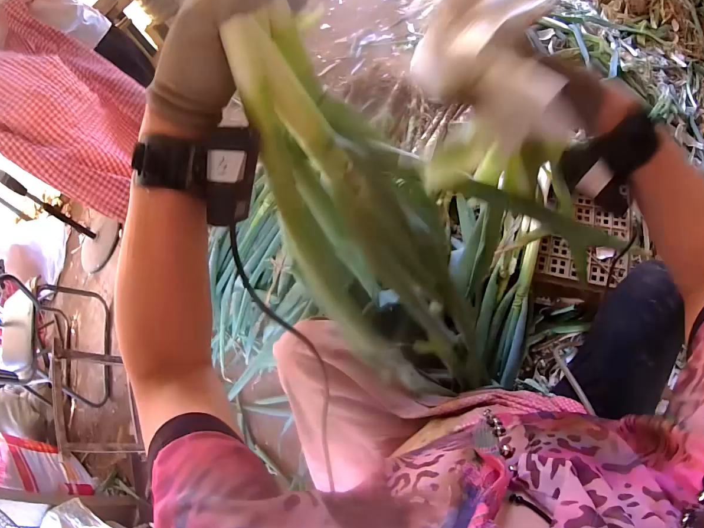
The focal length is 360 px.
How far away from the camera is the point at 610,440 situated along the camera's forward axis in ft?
0.684

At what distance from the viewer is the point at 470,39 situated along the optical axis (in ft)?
0.702

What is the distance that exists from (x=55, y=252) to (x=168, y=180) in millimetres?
2734

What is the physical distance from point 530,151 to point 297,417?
51.3cm

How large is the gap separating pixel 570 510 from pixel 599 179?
0.239 metres

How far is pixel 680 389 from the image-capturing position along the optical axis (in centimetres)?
17.8

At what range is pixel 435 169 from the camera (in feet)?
0.984

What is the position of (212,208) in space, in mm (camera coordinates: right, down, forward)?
(-98, -38, 239)

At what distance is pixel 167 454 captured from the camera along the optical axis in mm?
184

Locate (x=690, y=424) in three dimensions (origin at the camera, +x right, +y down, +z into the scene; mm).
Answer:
(220, 113, 142)

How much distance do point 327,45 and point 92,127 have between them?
1.526 meters

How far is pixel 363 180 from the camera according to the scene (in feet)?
1.089

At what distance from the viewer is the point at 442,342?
490 millimetres

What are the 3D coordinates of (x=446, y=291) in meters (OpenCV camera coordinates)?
(0.128, 0.038, 0.485)

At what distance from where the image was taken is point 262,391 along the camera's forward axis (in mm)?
1114

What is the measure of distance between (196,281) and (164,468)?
0.443 feet

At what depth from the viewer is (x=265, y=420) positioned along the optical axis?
3.597 feet

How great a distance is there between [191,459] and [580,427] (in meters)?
0.299
